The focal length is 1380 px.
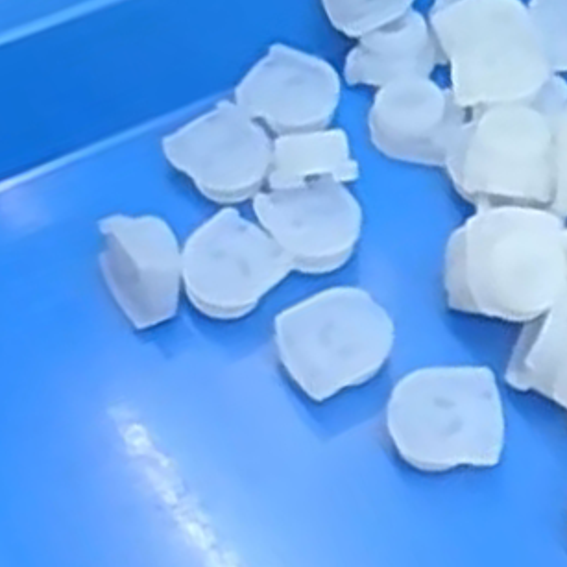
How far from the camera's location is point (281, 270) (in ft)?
0.818

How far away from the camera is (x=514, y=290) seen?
0.753 ft

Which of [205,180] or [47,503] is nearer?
[47,503]

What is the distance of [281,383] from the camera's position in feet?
0.780

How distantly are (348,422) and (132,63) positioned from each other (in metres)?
0.085

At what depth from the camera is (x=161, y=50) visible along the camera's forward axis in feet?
0.888

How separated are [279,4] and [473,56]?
40 millimetres

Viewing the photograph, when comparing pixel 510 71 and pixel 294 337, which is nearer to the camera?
pixel 294 337

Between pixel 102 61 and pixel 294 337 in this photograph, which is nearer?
pixel 294 337

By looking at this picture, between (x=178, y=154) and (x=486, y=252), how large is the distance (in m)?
0.067

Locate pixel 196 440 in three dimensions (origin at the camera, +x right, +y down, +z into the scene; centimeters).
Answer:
(-1.5, 2.7, 23.8)

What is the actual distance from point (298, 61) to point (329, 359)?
7.0 cm

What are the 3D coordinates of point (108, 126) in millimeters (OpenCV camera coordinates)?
(-34, -31, 274)

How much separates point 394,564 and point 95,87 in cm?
10.9

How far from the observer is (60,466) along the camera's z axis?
242 mm

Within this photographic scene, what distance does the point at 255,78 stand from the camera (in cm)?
27.5

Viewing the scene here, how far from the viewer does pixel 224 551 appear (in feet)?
0.747

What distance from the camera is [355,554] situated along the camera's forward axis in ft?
0.739

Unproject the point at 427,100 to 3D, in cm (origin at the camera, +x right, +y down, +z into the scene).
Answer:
(2.8, -3.6, 26.9)

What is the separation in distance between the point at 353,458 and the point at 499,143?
0.214 ft

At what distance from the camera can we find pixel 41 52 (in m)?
0.262
